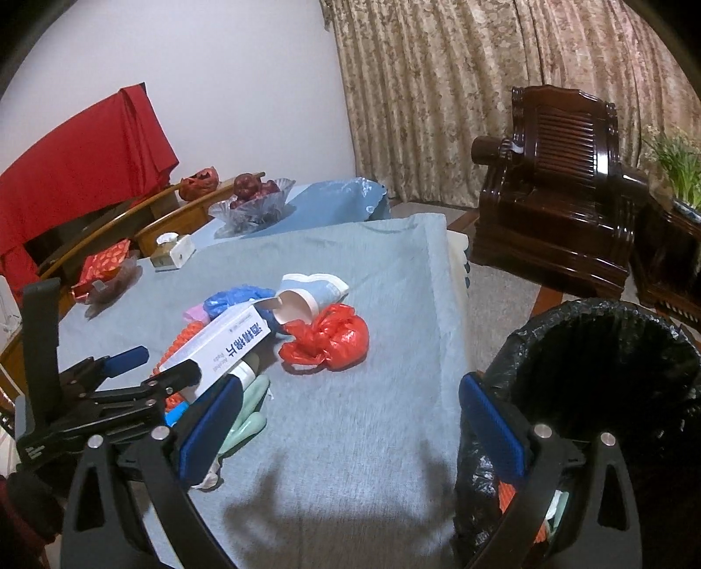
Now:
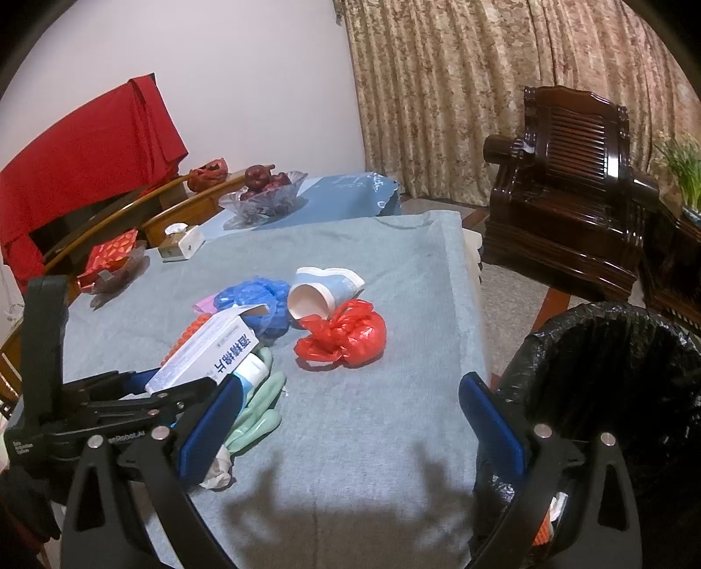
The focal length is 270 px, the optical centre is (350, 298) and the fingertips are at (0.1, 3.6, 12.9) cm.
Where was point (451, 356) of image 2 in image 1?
[431, 357]
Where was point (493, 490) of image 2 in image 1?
[474, 489]
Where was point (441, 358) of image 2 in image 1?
[422, 360]
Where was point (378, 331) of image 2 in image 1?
[360, 334]
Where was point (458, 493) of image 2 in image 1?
[438, 492]
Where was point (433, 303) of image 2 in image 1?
[415, 306]
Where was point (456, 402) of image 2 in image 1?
[436, 403]
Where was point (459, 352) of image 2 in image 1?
[439, 353]
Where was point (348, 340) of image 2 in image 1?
[330, 343]
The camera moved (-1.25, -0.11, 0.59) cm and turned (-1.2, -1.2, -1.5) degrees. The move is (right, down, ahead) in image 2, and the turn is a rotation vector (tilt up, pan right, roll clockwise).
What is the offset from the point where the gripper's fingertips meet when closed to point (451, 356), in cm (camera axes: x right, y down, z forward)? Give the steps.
Match in image 1: (431, 357)
Lens distortion: too large to triangulate
Depth by eye ≈ 21.3 cm
Right of the camera ≈ 8.5 cm
Down from the camera ≈ 4.9 cm
From the fingertips = (right, down, depth) - fingertips = (8.5, 4.9, 21.3) - (0.1, 3.6, 12.9) = (8.4, 1.3, 8.4) cm
Between the fingers? no
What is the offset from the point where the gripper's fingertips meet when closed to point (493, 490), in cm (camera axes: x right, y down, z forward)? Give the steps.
Match in image 1: (474, 489)
Lens distortion: too large to triangulate
Depth by eye ≈ 11.0 cm
Right of the camera ≈ 8.3 cm
Down from the camera ≈ 11.2 cm
From the fingertips = (right, down, depth) - fingertips = (8.3, 11.2, 11.0) - (0.1, 3.6, 12.9) = (8.2, 7.6, -1.9) cm
Between the fingers? no
